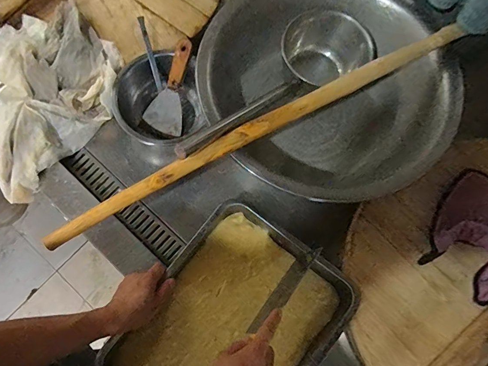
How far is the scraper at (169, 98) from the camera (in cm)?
70.3
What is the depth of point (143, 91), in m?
0.67
